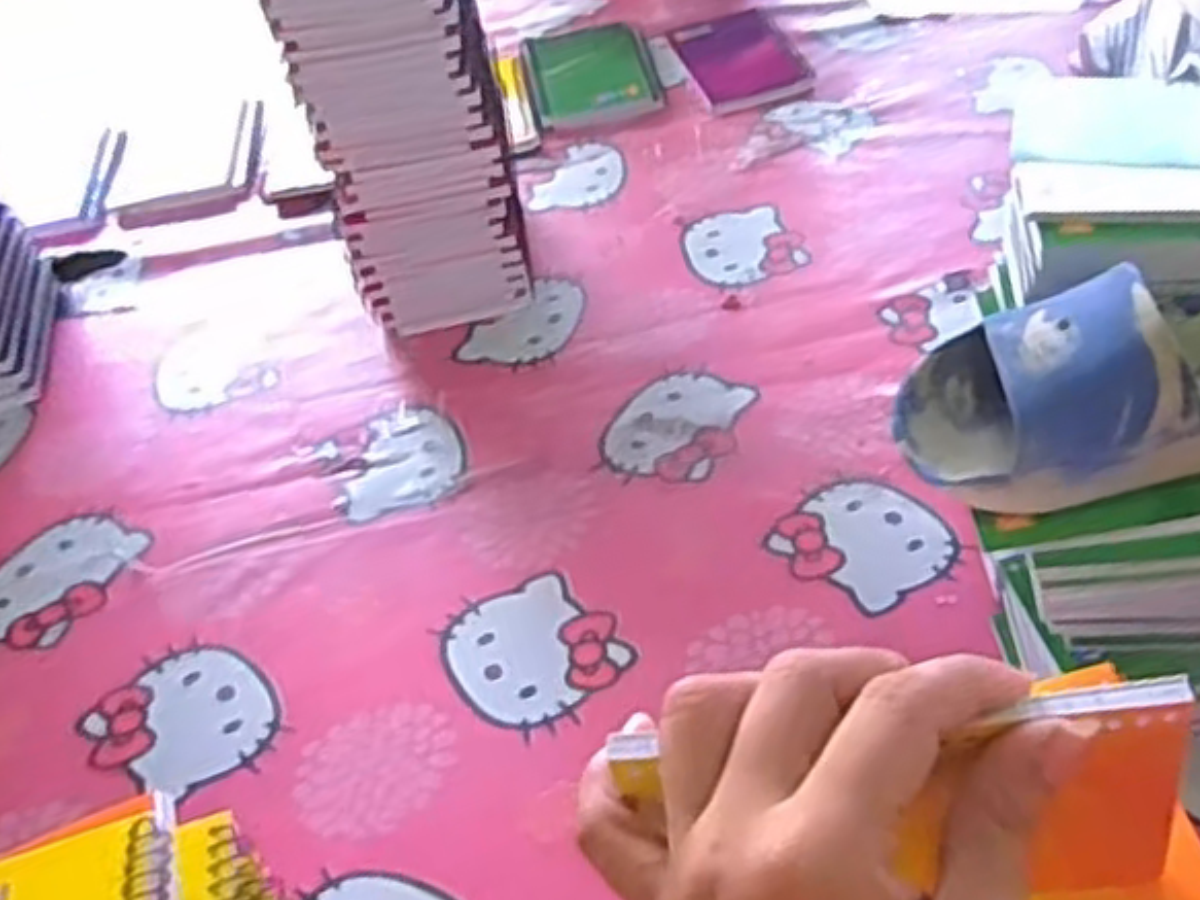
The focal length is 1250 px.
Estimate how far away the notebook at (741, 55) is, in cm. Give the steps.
Edges: (688, 75), (796, 45)
True span ≈ 8.6 cm
Span in pixels = sqrt((796 - 688)^2 + (75 - 45)^2) = 112 px
Depth = focal length * true span / span in pixels = 1250 * 8.6 / 112 = 96.0 cm
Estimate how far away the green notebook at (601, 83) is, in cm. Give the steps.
Edges: (528, 91), (656, 60)
True span ≈ 9.9 cm
Span in pixels = sqrt((656 - 528)^2 + (91 - 60)^2) = 132 px
Depth = focal length * true span / span in pixels = 1250 * 9.9 / 132 = 93.8 cm
